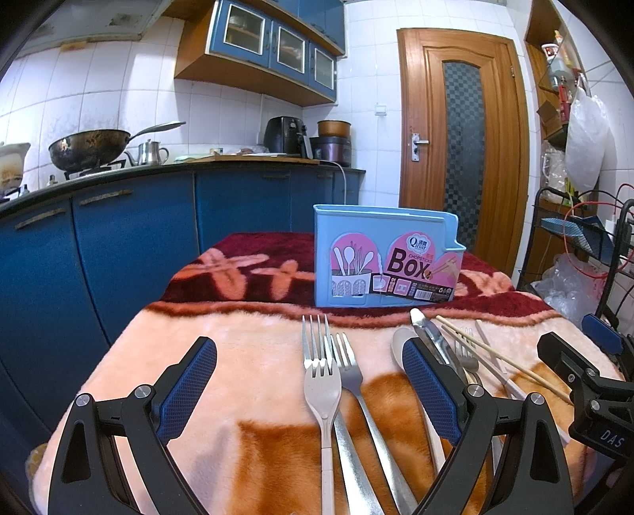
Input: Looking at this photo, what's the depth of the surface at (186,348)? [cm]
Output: about 19.2 centimetres
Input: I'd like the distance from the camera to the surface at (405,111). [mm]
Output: about 1219 millimetres
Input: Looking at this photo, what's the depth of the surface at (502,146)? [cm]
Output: about 99.2 centimetres
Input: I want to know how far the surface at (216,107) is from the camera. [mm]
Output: about 1065 millimetres
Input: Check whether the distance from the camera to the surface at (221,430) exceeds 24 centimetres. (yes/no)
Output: no
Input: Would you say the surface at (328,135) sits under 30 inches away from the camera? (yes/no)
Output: no
